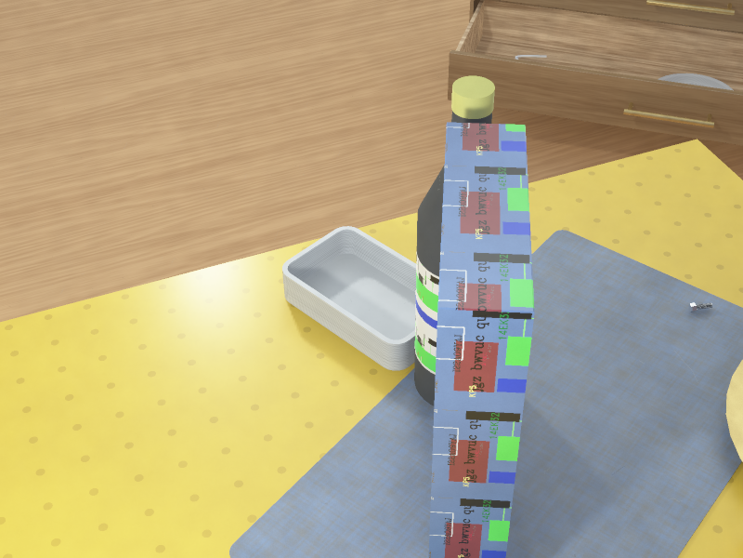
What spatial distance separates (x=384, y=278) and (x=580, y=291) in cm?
18.9

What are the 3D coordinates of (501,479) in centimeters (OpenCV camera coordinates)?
(8.3, 12.8, 70.2)

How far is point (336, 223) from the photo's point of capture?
2.139 m

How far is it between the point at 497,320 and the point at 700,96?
1.586 metres

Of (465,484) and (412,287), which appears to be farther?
(412,287)

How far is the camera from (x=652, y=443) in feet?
3.002

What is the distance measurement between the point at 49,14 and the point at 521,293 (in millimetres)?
2452

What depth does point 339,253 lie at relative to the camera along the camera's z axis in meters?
1.094

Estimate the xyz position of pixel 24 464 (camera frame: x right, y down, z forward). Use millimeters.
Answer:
(-288, 154, 909)

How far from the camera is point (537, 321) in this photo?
102.6cm

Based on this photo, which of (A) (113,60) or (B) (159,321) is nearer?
(B) (159,321)

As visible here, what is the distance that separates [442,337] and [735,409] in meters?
0.404

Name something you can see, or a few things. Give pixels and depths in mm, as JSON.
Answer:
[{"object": "box", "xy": [480, 338], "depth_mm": 620}]

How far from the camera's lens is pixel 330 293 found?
1.054 metres

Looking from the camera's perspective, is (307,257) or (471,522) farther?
(307,257)

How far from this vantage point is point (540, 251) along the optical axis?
1.101 metres

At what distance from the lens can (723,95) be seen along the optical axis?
6.684ft

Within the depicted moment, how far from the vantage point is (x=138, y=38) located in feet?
8.829
